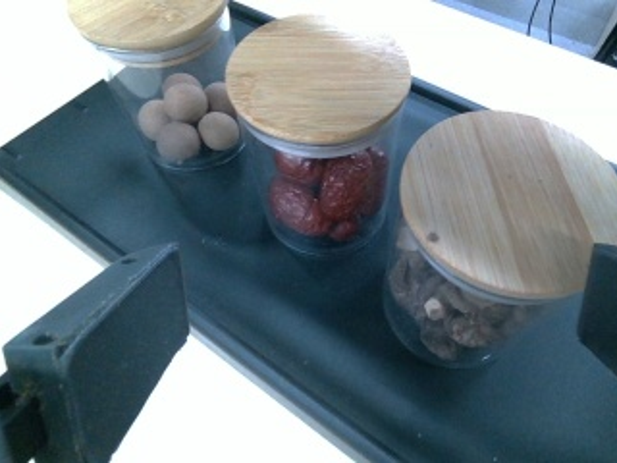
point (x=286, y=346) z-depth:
0.188 m
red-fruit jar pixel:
(x=328, y=145)
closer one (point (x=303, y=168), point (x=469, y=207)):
point (x=469, y=207)
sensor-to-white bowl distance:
white bowl not visible
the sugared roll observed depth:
not in frame
